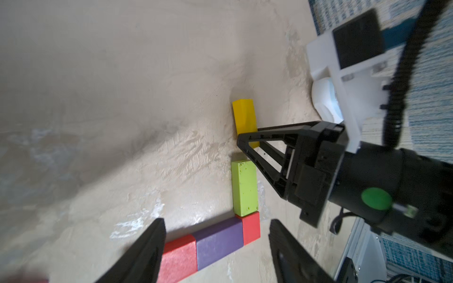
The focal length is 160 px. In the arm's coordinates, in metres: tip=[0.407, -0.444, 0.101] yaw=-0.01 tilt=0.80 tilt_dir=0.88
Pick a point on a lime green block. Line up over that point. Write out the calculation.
Lime green block: at (244, 188)
Going straight down, the gripper lands at: (179, 200)
Offset right in the image: about 0.079 m
Offset up in the image: about 0.004 m
Image right, in the arm's axes = (cos(yaw), sin(yaw)) = (cos(-0.01), sin(-0.01)) = (1.000, -0.010)
Image up, in the arm's axes = (-sin(yaw), cos(yaw)) = (0.010, 1.000)
Move = offset right * image right + offset up * image up = 0.079 * (1.000, -0.010) + 0.004 * (0.010, 1.000) = (0.079, 0.003) m
Goal = tip + move = (0.407, -0.444) + (0.079, 0.003) = (0.486, -0.441) m
Distance to move = sqrt(0.079^2 + 0.003^2) = 0.079 m
Lined up before moving (within 0.02 m)? 0.079 >= 0.02, so no
